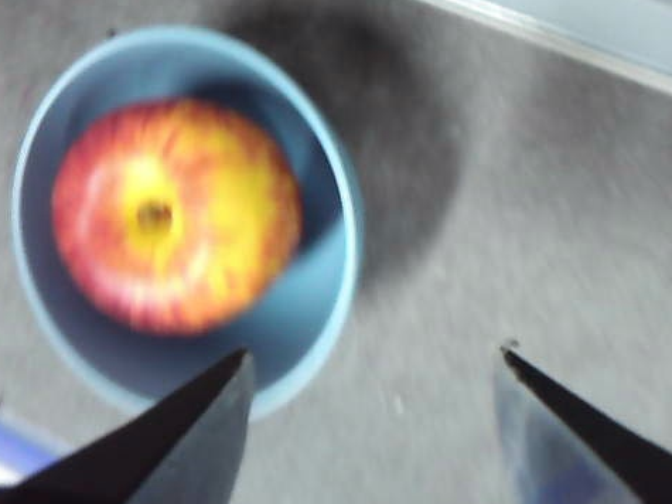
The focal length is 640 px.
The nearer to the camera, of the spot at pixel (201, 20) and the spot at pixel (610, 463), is the spot at pixel (610, 463).
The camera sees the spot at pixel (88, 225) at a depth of 202 mm.
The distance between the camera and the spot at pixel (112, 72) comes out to 208 mm.
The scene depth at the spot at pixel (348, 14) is 229 mm.
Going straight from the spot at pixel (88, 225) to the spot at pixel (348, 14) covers 115 mm.
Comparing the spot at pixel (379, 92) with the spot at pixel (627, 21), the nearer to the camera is the spot at pixel (627, 21).
